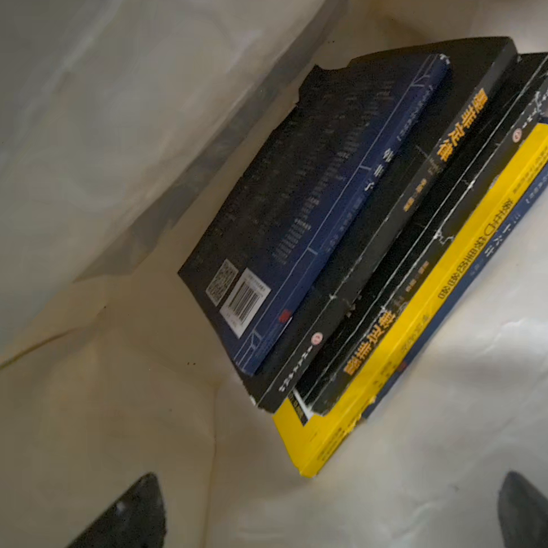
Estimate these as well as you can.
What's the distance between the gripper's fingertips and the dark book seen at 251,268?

14.3 cm

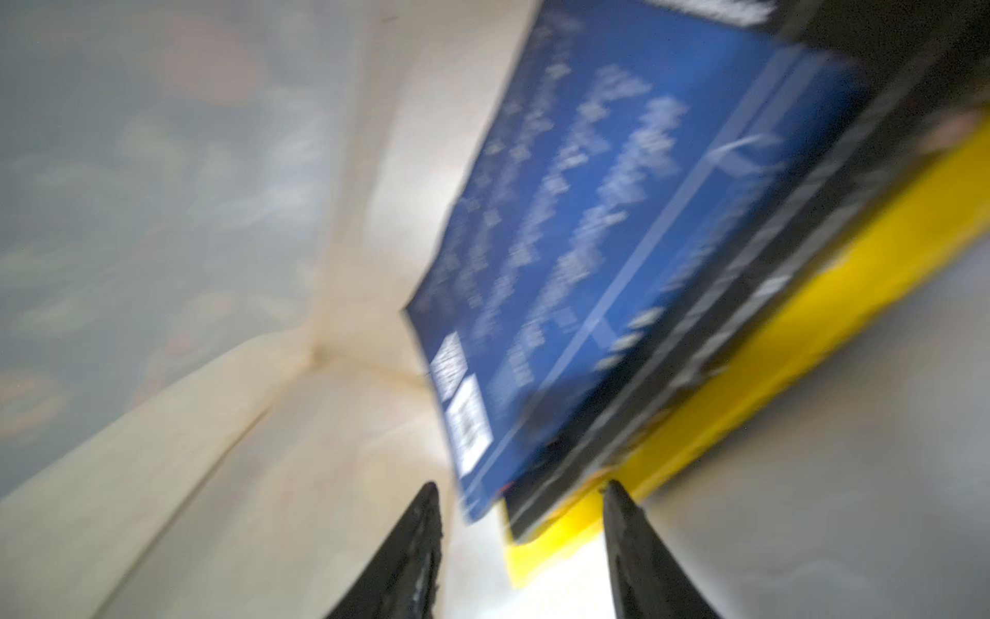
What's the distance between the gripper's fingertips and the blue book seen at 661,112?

10.0 cm

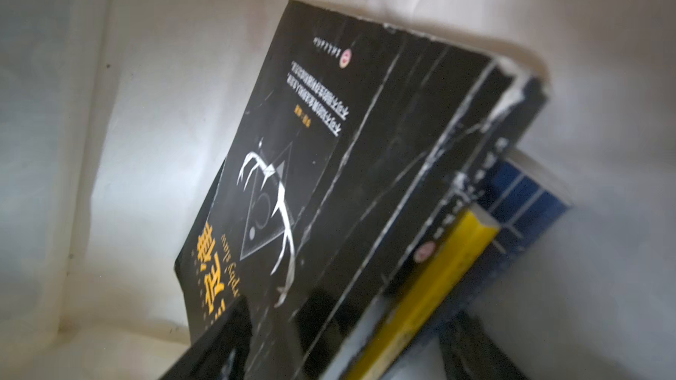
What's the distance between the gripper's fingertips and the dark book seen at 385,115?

6.9 cm

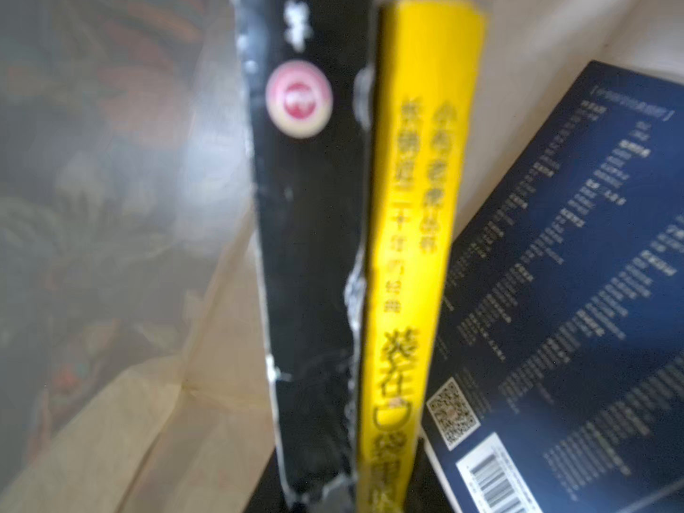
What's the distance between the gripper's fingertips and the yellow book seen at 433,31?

9.4 cm

